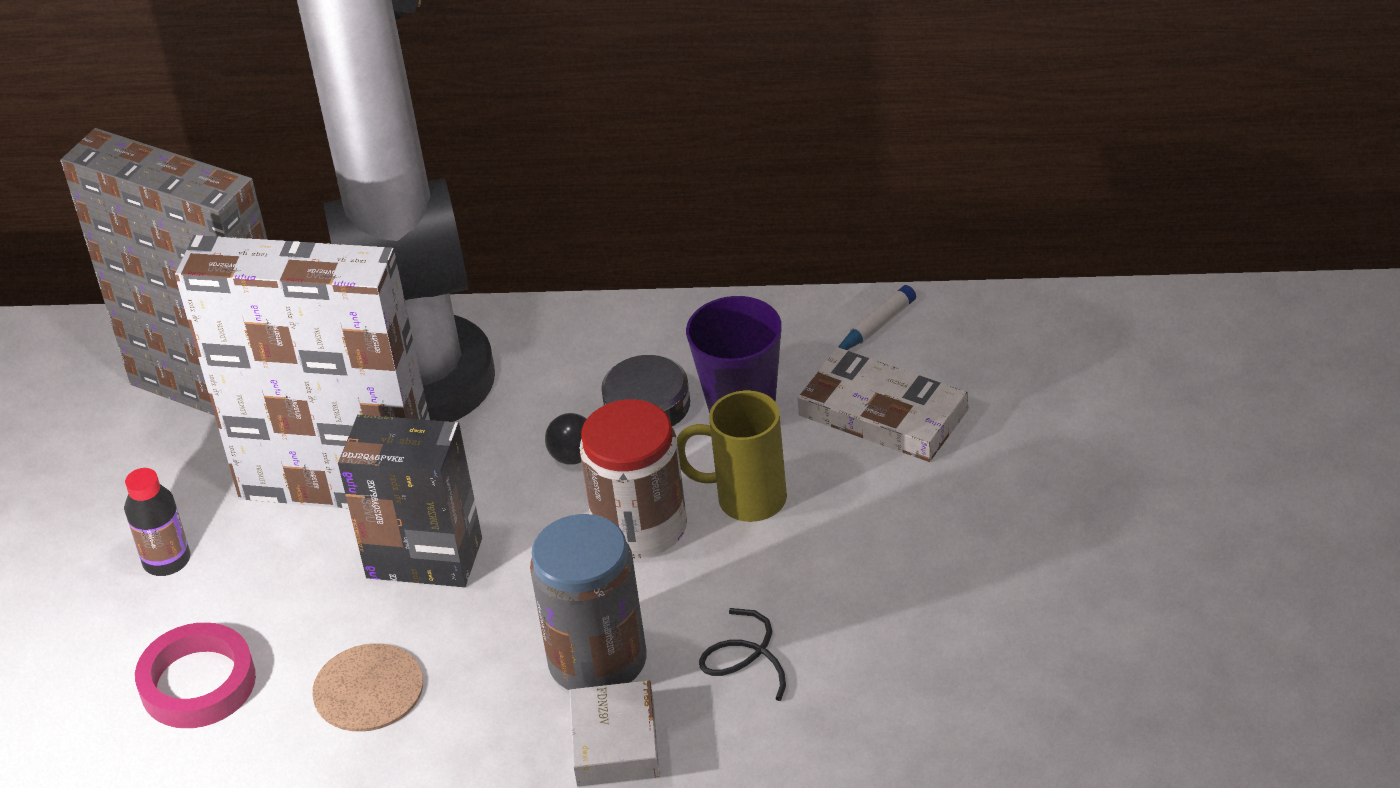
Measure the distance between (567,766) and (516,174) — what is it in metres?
0.892

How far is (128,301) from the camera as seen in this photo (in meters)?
2.754

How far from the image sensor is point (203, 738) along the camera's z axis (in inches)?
98.77

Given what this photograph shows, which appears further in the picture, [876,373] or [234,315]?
[876,373]

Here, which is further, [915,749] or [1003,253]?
[1003,253]

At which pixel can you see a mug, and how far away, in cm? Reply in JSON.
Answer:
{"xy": [743, 455], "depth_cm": 258.3}

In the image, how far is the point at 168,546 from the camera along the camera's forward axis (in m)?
2.635

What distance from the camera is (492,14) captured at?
2980mm

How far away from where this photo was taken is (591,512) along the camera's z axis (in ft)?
8.564

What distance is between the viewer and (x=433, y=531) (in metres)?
2.566

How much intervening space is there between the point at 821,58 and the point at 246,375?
0.760 m

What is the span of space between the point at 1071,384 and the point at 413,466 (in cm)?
66.3

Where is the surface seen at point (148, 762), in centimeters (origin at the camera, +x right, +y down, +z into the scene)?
(-49.0, 32.7, 249.4)

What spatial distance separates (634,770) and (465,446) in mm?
460

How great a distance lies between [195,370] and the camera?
109.20 inches

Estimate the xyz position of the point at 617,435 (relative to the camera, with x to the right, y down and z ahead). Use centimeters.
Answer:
(-7.5, 3.8, 255.5)

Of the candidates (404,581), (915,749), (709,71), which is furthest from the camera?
(709,71)

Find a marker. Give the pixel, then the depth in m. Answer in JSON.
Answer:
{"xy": [879, 317], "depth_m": 2.809}

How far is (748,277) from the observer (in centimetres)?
321.9
